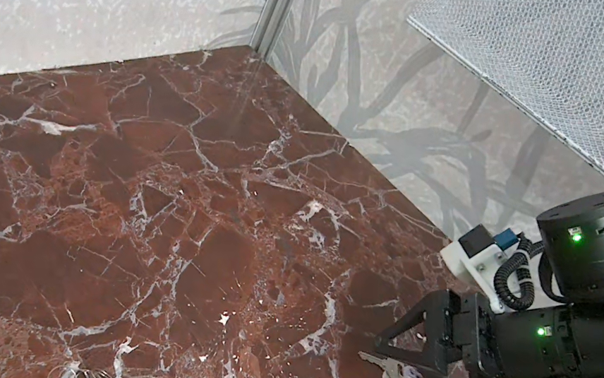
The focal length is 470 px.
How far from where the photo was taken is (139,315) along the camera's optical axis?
413 millimetres

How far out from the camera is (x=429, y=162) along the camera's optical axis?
31.92 inches

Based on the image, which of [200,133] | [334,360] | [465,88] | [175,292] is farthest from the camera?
[465,88]

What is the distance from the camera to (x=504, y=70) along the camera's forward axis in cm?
67.8

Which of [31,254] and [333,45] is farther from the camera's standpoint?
[333,45]

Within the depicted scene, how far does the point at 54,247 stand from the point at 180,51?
18.49 inches

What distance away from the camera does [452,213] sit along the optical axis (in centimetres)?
80.0

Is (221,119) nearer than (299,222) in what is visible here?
No

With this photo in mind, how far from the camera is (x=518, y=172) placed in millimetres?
741

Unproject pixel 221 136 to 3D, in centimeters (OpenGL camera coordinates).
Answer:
(-11.6, 6.7, -66.5)

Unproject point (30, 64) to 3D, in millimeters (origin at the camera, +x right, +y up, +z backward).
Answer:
(-361, 156, -600)

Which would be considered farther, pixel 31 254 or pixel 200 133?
pixel 200 133

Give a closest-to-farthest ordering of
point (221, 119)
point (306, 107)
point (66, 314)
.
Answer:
1. point (66, 314)
2. point (221, 119)
3. point (306, 107)

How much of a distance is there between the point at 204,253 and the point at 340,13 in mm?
500

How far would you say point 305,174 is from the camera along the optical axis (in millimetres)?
696

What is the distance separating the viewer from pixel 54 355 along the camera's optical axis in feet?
1.141

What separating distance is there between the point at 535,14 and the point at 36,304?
63.4cm

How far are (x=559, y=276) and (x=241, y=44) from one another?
665 mm

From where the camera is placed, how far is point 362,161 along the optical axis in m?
0.791

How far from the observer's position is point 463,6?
69.2 cm

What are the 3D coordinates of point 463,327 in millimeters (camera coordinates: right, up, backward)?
(131, -111, -424)

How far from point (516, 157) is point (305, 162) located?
0.930ft

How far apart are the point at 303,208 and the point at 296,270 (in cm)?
10.7
